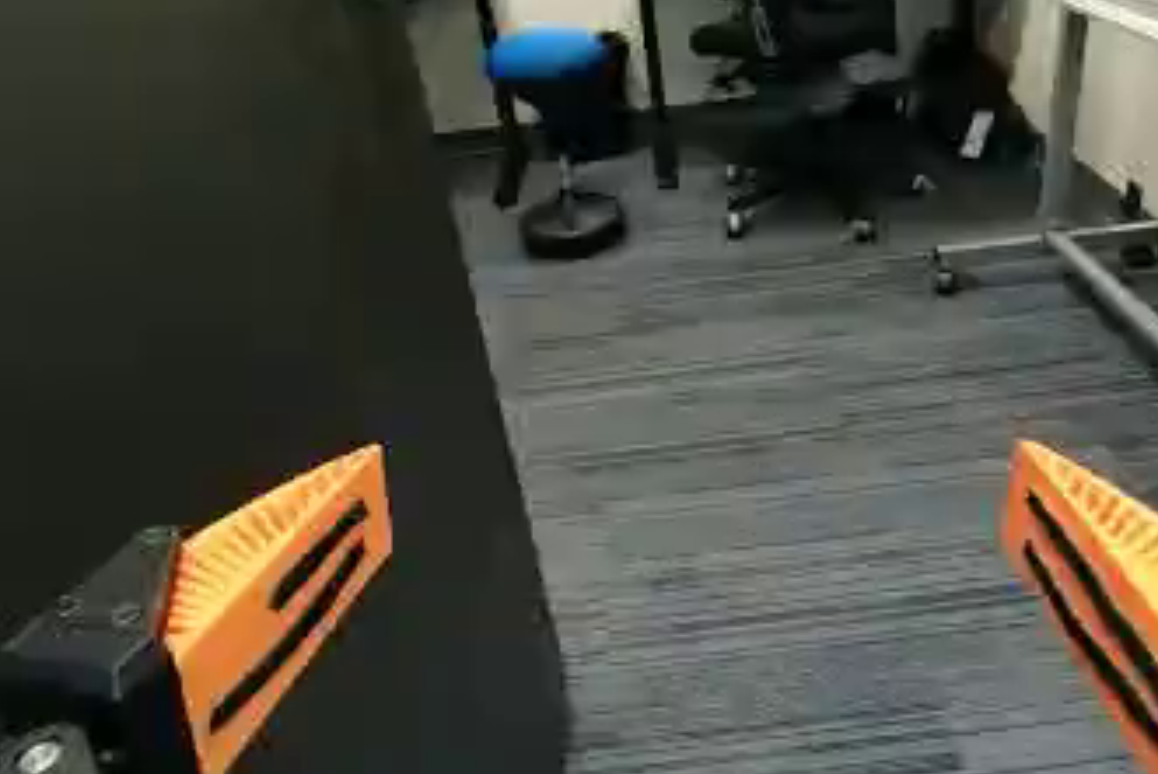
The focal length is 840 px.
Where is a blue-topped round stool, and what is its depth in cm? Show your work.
Location: (568, 71)
Opposite edges: (556, 26), (556, 257)
Apparent size = 257 − 26 = 231 px
Real size ≈ 63.8 cm
Depth = focal length × real size / apparent size = 840 × 63.8 / 231 = 232.0 cm
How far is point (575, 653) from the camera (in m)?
1.237
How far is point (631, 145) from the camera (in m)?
3.206
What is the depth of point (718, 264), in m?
2.289
